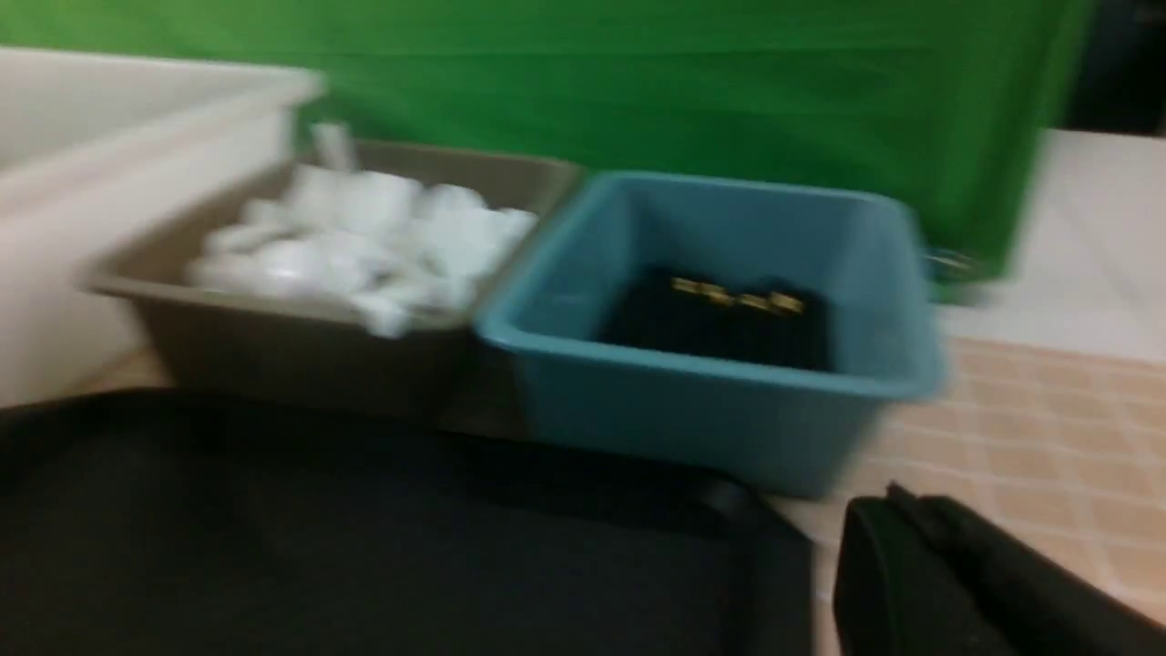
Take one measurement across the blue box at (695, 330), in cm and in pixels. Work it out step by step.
True size ≈ 23.4 cm
Edge pixels: (485, 308), (941, 356)
Size in the image = √((941 − 485)² + (356 − 308)²) = 459 px
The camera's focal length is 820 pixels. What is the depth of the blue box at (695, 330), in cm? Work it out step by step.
Distance = focal length × true size ÷ size in the image = 820 × 23.4 ÷ 459 = 41.8 cm
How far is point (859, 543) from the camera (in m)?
0.10
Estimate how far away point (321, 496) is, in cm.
42.9
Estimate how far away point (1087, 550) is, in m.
0.43
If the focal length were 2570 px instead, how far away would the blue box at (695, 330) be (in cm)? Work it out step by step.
Distance = focal length × true size ÷ size in the image = 2570 × 23.4 ÷ 459 = 131.0 cm
